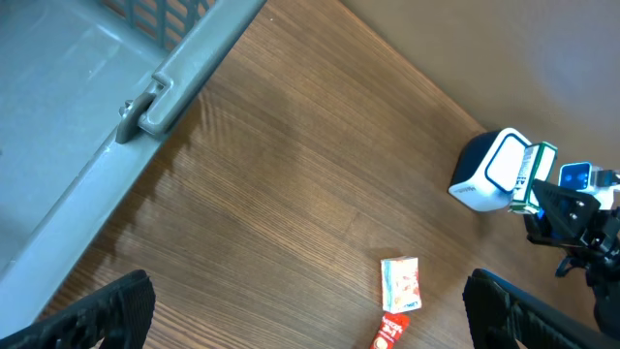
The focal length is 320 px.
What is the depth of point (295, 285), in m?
0.412
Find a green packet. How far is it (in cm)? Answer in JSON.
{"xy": [541, 151], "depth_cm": 43.6}
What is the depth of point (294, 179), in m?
0.433
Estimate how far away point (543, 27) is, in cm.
40.1
